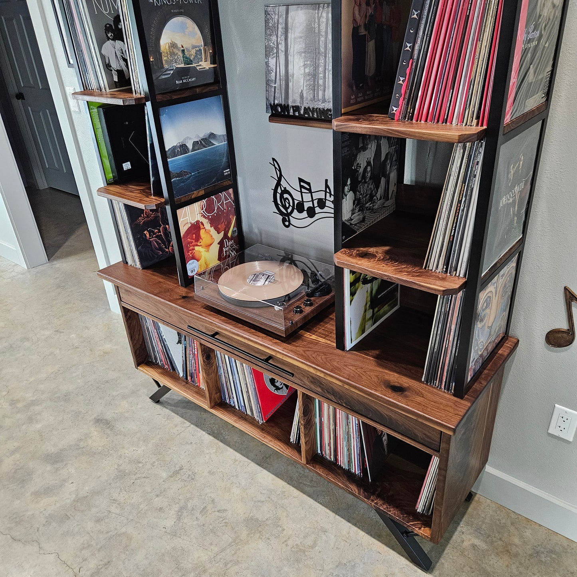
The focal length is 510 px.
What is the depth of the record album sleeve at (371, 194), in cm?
131.4
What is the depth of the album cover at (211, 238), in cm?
183.7
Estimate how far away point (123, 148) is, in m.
1.789
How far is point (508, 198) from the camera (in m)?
1.138
